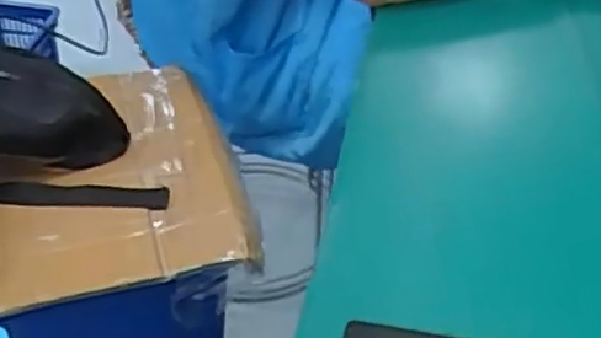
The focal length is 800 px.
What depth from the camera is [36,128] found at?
2.738ft

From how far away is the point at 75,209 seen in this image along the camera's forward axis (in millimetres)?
795

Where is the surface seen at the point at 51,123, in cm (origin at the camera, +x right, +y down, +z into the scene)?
(-26.0, -4.9, 84.5)

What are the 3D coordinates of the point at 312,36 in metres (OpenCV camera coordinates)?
(0.015, -0.168, 0.995)

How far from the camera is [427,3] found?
834 mm

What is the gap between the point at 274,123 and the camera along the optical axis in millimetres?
1095

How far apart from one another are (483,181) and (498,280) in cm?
9.2

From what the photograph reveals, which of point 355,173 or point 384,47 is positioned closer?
point 355,173

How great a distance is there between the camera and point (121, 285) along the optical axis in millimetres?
732

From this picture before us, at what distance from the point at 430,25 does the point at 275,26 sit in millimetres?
249

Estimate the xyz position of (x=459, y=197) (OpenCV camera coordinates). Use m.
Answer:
(0.147, 0.026, 0.731)

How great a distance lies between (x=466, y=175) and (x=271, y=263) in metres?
0.80

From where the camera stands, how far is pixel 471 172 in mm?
738

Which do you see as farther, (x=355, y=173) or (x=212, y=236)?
(x=212, y=236)

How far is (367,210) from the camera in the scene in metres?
0.67

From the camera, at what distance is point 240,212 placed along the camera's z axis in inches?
31.15

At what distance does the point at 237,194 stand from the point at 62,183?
177 mm

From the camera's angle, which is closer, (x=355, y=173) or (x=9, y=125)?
(x=355, y=173)

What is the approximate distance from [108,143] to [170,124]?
84 mm

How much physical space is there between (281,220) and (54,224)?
32.51 inches

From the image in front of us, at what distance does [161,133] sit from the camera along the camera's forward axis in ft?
2.96
